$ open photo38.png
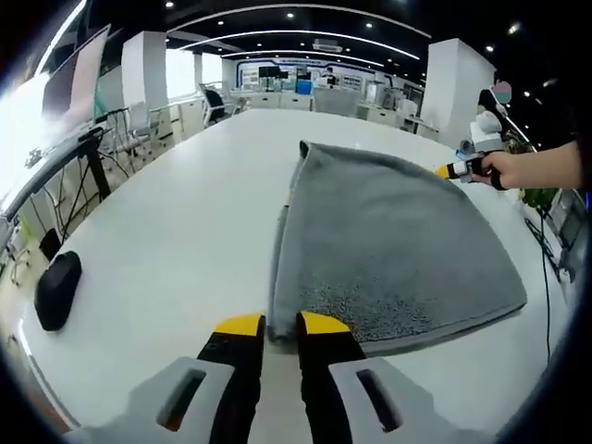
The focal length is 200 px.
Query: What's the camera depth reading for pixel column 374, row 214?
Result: around 7.9 inches
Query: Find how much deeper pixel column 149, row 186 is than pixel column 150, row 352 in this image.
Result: around 6.5 inches
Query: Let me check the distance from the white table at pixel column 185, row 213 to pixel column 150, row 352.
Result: around 6.2 inches
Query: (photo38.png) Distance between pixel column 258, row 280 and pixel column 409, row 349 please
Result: around 5.1 inches
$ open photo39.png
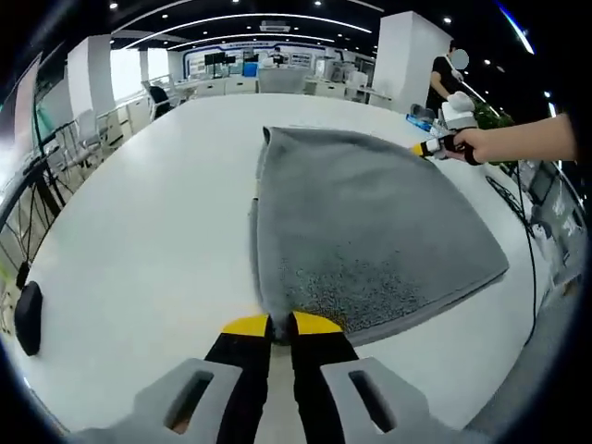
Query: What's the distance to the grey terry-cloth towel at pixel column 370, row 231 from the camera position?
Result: around 6.8 inches
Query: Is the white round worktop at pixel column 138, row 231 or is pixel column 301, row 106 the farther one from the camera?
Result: pixel column 301, row 106
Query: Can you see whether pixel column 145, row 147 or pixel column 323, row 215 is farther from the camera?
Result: pixel column 145, row 147
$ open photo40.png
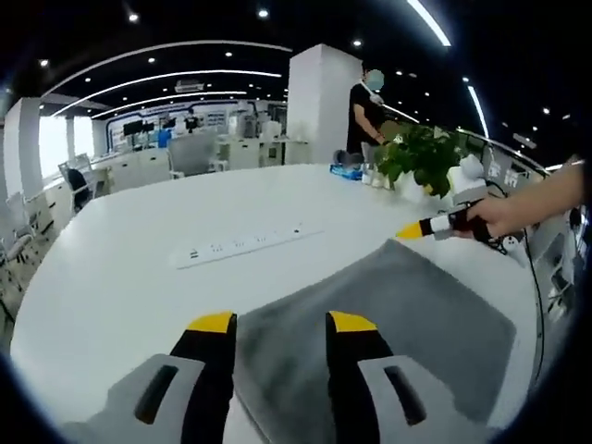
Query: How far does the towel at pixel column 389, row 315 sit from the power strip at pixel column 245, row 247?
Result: around 9.9 inches
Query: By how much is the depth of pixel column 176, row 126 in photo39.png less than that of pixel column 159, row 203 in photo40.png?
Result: 3.0 inches
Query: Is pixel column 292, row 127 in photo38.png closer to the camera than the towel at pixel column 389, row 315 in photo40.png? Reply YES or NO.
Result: NO
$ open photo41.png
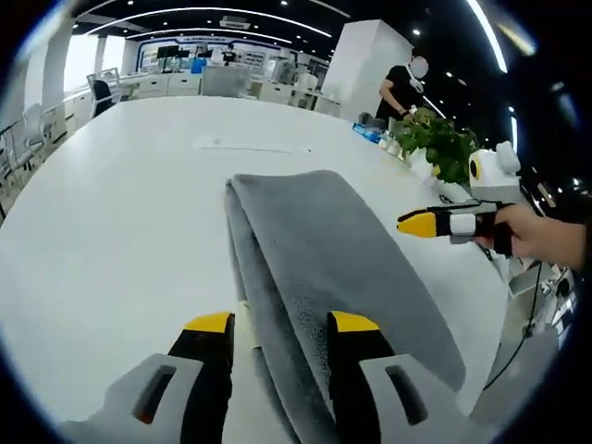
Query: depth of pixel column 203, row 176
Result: around 9.8 inches
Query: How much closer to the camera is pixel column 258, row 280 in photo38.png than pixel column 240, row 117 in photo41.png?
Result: 13.8 inches
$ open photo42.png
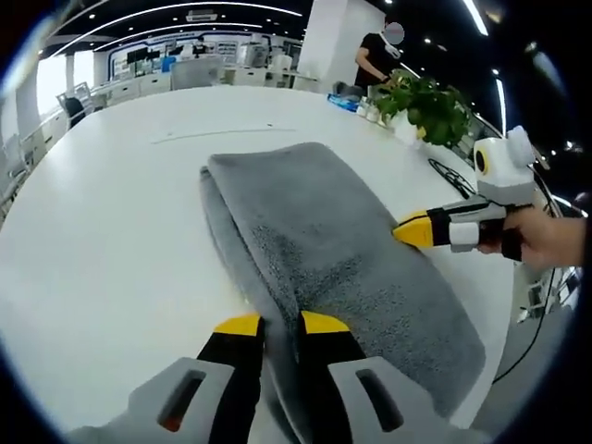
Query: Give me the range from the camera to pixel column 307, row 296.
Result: around 4.8 inches
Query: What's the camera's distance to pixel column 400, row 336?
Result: around 4.2 inches
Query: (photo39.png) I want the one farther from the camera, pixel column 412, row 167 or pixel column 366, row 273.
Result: pixel column 412, row 167
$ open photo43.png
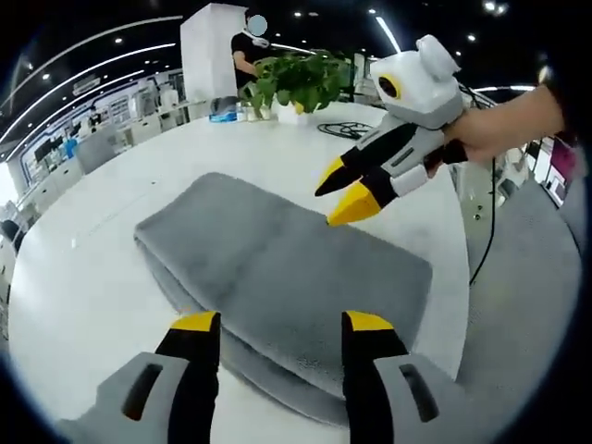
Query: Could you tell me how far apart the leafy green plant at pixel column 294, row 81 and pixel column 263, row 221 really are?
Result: around 20.9 inches
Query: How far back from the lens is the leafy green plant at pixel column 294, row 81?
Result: around 19.8 inches
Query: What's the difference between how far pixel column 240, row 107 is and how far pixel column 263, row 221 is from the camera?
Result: around 17.5 inches
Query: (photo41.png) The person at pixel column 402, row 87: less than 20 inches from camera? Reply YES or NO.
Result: NO
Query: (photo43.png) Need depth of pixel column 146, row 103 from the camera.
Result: around 79.2 inches
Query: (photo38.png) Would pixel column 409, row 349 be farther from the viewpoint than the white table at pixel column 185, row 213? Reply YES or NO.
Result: NO
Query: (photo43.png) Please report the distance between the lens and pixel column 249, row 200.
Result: around 10.1 inches
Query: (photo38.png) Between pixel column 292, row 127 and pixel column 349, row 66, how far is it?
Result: around 253.4 inches
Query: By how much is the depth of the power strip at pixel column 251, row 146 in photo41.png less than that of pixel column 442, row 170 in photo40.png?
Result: 4.5 inches
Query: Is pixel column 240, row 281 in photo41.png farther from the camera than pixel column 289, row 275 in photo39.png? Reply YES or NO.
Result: YES
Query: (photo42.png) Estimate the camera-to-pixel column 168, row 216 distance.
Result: around 6.4 inches
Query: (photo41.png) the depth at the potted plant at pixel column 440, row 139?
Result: around 18.7 inches
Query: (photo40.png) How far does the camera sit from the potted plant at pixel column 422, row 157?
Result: around 19.8 inches
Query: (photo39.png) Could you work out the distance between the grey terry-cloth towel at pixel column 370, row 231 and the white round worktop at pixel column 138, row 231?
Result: around 9.3 inches
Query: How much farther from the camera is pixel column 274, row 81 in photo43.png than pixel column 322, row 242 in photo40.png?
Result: 5.9 inches
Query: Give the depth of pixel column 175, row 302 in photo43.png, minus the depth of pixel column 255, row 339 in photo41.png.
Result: 1.5 inches
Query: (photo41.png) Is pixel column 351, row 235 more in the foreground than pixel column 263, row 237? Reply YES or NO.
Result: NO
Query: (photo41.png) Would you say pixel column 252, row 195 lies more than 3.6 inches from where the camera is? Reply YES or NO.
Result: YES
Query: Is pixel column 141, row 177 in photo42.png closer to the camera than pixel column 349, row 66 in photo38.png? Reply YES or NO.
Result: YES
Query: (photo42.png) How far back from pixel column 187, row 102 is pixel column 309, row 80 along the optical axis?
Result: around 82.8 inches
